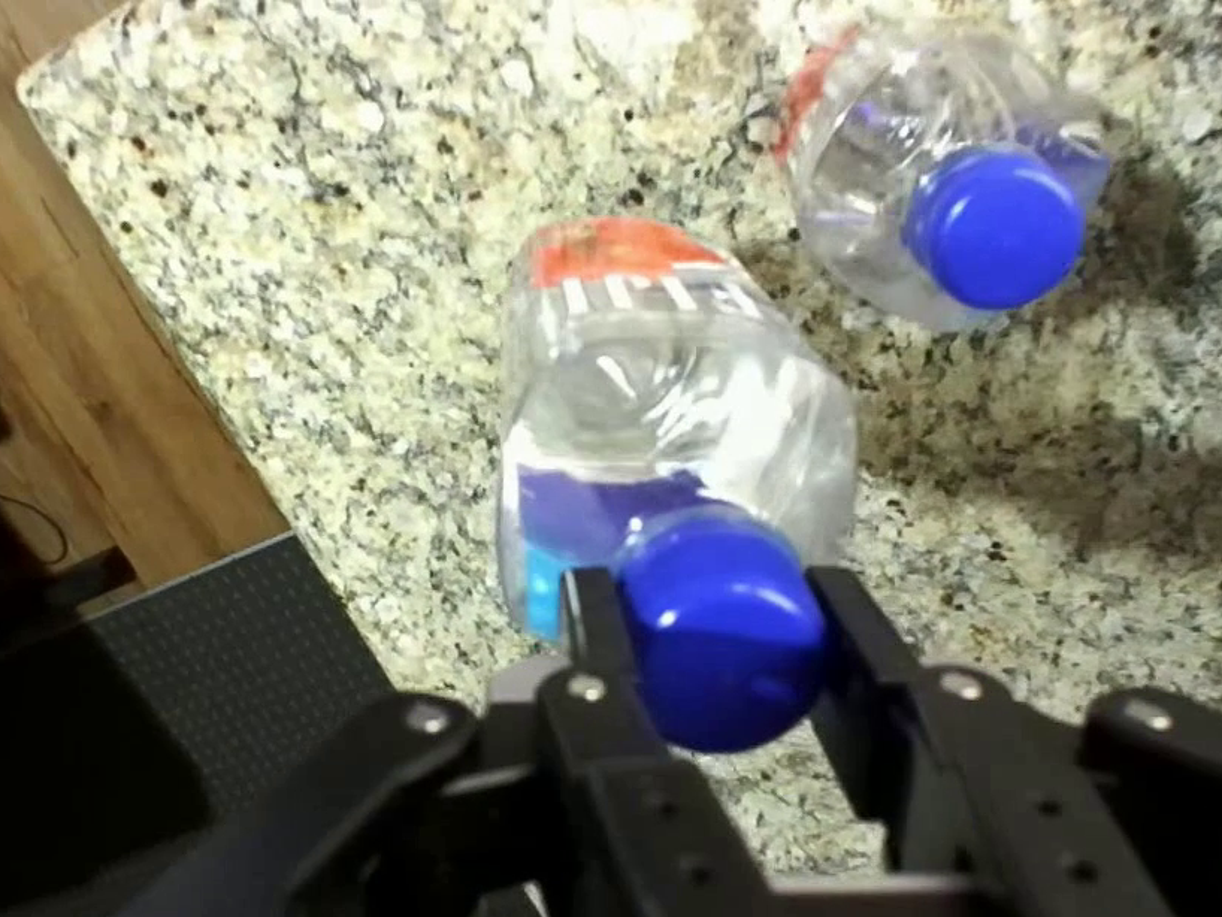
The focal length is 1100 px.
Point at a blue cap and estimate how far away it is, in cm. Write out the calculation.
Pixel: (994, 221)
Edges: (938, 166), (1052, 287)
Size in the image = sqrt((1052 - 938)^2 + (287 - 166)^2) = 166 px
True size: about 3.4 cm
Distance from the camera = focal length * true size / size in the image = 1100 * 3.4 / 166 = 22.5 cm
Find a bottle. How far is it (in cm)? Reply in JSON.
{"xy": [681, 423], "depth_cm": 18.8}
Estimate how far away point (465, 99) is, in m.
0.39
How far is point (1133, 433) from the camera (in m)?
0.42
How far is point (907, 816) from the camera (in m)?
0.13
